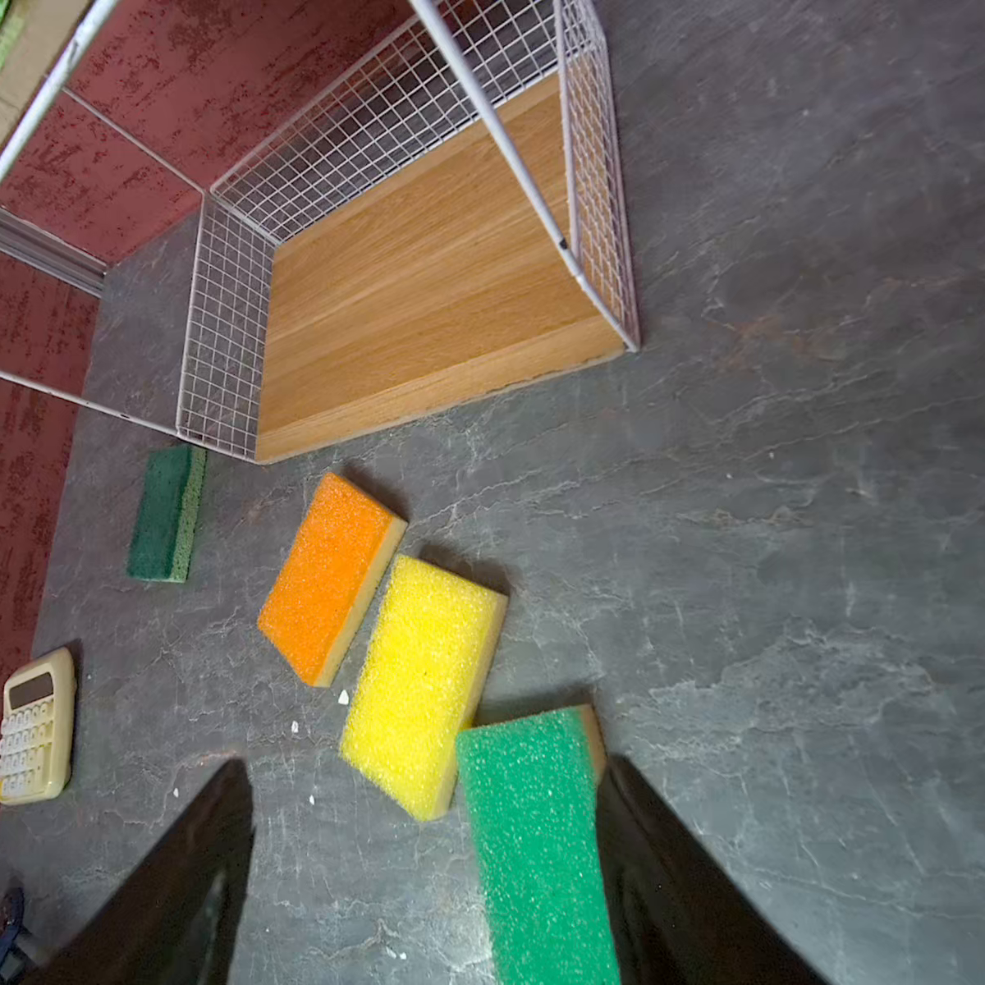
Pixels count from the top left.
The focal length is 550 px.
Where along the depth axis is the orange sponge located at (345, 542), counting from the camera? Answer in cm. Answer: 35.7
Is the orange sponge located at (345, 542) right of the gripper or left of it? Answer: left
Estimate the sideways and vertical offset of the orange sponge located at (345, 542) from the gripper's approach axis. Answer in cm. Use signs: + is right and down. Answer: (-4.1, 10.7)
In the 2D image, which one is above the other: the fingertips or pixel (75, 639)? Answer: pixel (75, 639)
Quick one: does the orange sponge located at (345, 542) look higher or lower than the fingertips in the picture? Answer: higher
